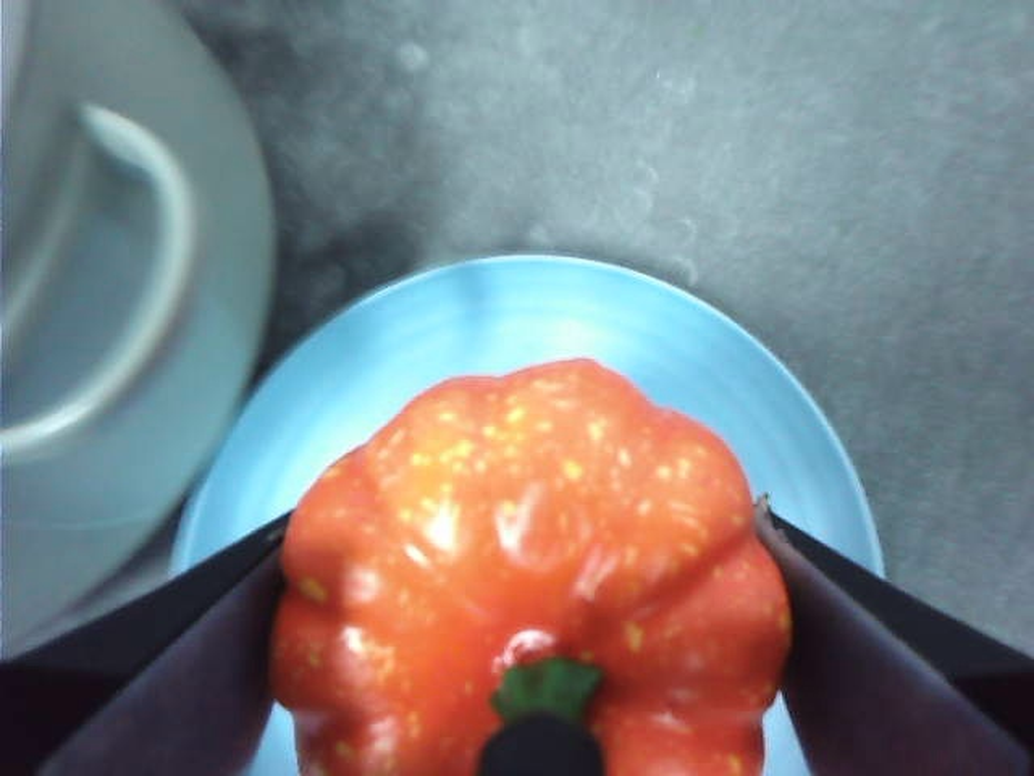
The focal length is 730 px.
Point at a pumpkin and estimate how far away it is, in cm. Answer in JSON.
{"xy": [533, 558], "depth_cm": 9.3}
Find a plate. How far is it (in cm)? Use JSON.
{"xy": [487, 316], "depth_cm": 24.3}
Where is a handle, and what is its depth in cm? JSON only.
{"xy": [173, 243], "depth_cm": 13.6}
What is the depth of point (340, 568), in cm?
9.8
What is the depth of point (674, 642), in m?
0.09
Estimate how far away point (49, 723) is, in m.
0.07
